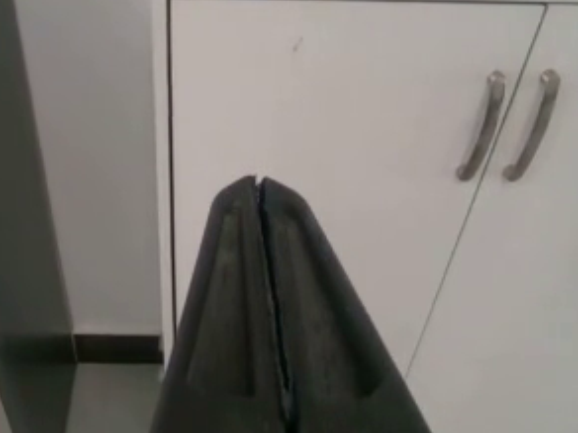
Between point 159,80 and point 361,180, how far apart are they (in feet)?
0.595

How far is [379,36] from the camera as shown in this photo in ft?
1.482

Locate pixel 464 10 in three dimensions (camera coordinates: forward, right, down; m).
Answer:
(0.447, 0.110, -0.133)

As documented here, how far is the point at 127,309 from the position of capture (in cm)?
102.5

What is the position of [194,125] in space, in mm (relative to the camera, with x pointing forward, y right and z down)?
(479, -71, -67)

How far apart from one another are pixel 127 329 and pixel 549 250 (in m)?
0.682

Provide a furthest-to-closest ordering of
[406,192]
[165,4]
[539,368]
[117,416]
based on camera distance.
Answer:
1. [117,416]
2. [539,368]
3. [406,192]
4. [165,4]

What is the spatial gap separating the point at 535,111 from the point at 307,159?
0.168 metres

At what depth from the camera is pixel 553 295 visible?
65.3cm

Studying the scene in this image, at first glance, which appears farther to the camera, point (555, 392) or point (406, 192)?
point (555, 392)

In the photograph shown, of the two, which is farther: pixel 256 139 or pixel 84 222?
pixel 84 222

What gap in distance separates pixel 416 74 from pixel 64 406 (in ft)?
2.564

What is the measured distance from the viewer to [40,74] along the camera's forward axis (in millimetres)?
741

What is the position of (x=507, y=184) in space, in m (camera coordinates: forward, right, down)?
(0.554, 0.171, -0.025)

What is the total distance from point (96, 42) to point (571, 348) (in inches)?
23.71

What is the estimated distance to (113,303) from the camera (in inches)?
39.80

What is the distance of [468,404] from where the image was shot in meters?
0.777

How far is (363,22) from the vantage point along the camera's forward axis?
44.3 centimetres

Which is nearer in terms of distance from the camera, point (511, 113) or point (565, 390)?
point (511, 113)

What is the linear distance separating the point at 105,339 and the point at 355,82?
0.744 m

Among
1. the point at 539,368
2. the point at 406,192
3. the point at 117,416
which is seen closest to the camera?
the point at 406,192

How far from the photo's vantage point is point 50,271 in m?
0.876

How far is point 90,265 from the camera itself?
950 mm
